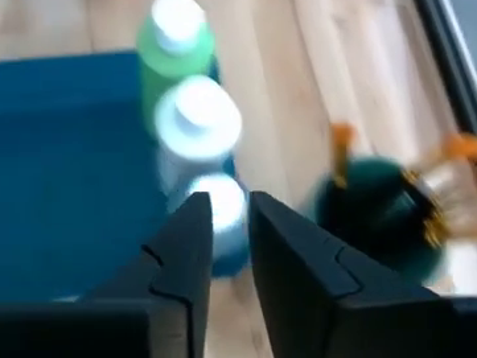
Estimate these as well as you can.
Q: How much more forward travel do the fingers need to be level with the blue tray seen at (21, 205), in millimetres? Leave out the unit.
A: 226
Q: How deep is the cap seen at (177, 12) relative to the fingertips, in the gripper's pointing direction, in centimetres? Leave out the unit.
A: 16.2
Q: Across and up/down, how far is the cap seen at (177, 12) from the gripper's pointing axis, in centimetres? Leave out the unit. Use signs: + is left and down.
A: 2.3, -3.8
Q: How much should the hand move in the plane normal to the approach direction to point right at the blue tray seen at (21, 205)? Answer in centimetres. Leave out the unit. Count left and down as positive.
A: 16.1, 12.4
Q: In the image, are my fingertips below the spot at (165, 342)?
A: no
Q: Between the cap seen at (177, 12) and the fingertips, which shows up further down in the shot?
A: the fingertips
